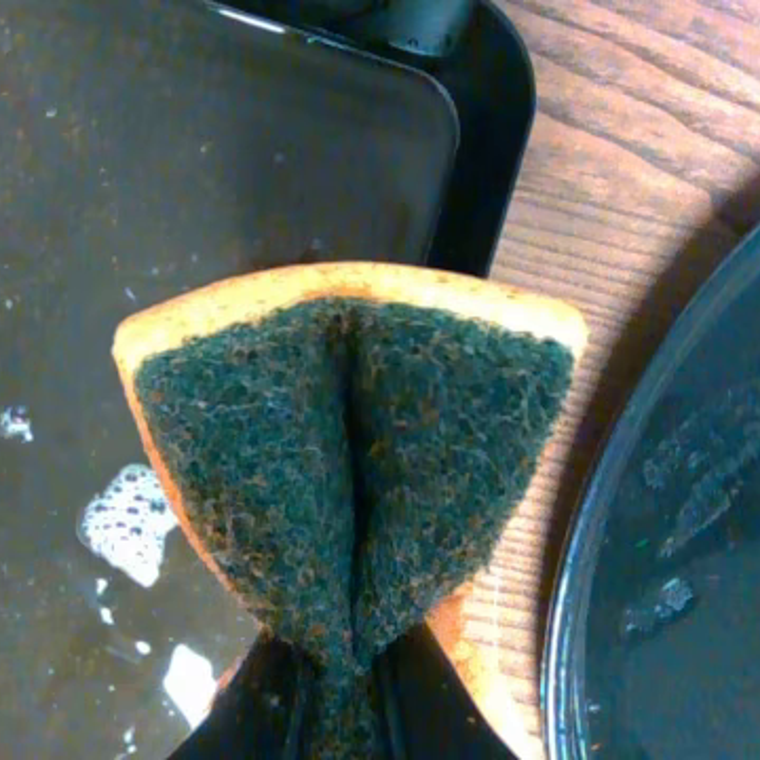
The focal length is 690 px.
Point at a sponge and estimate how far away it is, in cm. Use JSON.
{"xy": [345, 387], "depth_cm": 8.2}
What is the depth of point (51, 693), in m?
0.204
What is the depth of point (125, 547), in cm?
20.1
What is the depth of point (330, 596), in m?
0.075
